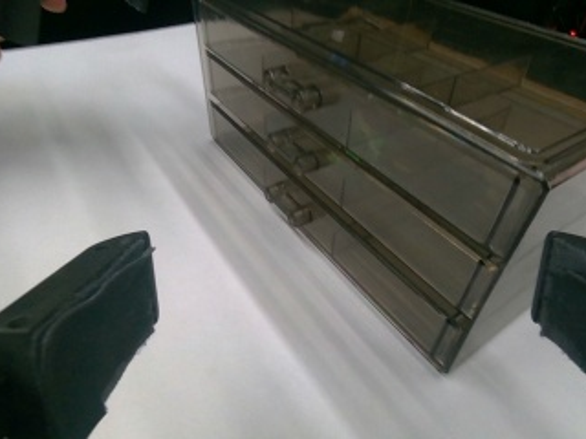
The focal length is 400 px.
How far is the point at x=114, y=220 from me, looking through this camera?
24.5 cm.
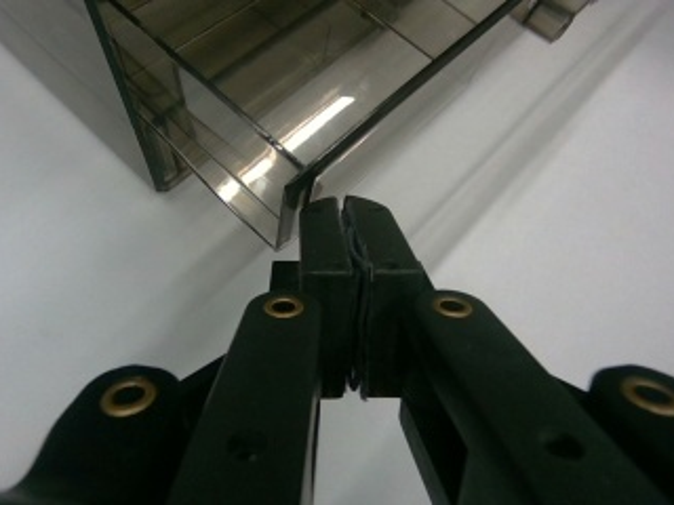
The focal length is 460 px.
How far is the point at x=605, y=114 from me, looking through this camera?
19.9 cm.
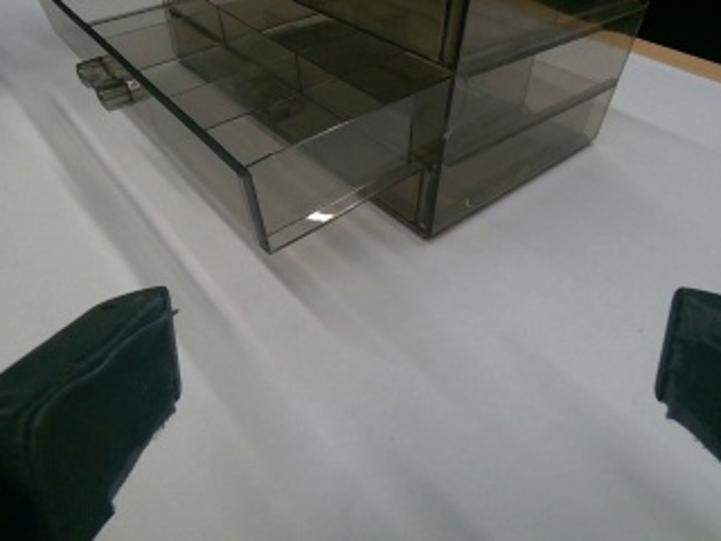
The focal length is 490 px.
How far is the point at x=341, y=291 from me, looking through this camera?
18.3 cm.
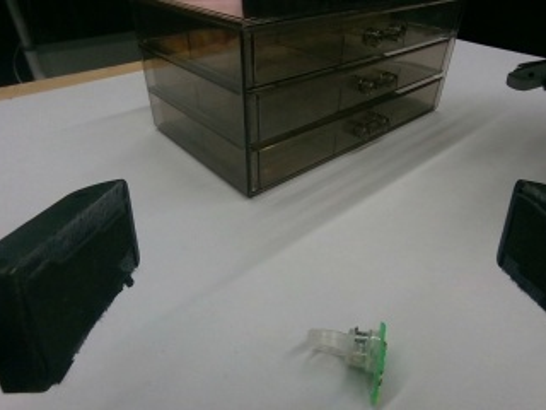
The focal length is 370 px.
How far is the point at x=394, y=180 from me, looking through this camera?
26.4 cm.
